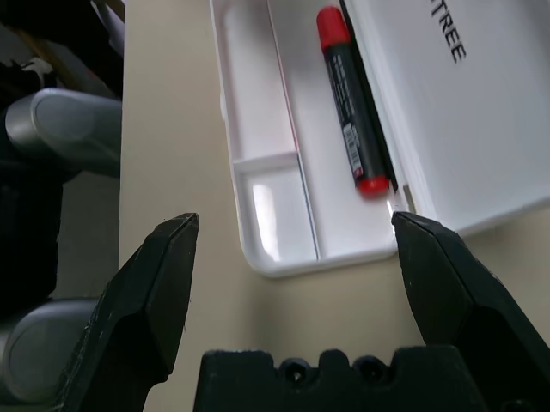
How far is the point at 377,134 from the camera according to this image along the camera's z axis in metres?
0.181

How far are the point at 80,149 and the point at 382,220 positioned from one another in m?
0.338

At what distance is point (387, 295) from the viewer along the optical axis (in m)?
0.168

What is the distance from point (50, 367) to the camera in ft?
0.976

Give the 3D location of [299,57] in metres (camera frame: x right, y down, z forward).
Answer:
(0.019, -0.094, 0.215)

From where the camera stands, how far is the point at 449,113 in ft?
0.484

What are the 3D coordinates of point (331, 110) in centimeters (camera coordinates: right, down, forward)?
(3.6, -5.6, 20.0)

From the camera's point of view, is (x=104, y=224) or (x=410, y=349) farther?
(x=104, y=224)

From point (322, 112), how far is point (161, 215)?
0.366 feet

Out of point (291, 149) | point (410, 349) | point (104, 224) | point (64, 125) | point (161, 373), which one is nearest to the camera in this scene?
point (410, 349)

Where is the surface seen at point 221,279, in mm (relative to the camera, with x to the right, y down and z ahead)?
(-26, 39, 179)

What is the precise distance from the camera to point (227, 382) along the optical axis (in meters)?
0.057

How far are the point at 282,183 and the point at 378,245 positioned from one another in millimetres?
61

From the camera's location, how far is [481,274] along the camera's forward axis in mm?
82

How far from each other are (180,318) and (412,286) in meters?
0.071

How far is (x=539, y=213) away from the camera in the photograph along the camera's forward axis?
173 millimetres

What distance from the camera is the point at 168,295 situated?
0.296ft

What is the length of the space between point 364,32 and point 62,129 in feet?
1.050

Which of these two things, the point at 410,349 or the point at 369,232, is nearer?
the point at 410,349

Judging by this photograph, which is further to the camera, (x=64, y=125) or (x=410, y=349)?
(x=64, y=125)

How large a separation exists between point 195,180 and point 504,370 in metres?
0.166

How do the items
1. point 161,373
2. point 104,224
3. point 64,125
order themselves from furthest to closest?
point 104,224, point 64,125, point 161,373

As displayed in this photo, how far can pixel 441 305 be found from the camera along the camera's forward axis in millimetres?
88
